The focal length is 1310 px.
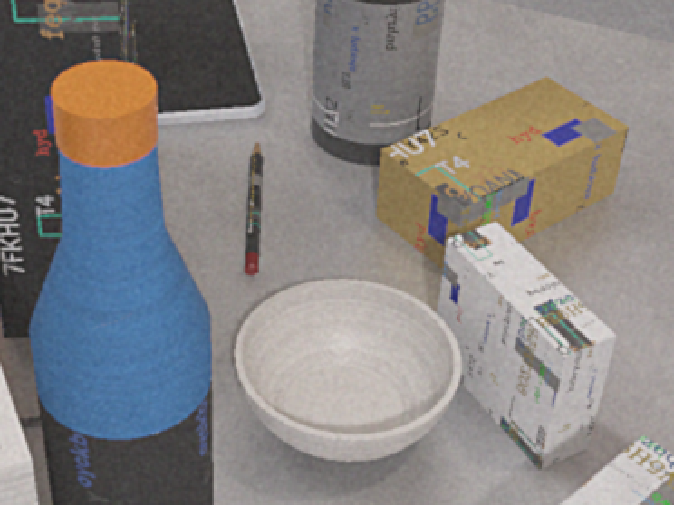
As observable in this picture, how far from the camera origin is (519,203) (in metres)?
0.670

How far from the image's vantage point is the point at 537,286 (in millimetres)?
560

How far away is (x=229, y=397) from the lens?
597mm

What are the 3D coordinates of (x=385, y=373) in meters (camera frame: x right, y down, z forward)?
(0.022, 0.056, 0.606)

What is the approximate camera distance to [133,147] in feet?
1.216

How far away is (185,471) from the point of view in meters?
0.449

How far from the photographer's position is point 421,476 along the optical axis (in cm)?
56.8

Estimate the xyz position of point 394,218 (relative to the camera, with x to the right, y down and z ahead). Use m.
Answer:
(0.030, -0.018, 0.688)

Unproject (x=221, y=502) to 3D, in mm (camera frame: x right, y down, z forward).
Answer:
(-48, 105, 552)

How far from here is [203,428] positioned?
448 millimetres

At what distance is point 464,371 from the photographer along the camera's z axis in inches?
23.83

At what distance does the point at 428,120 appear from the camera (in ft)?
2.433
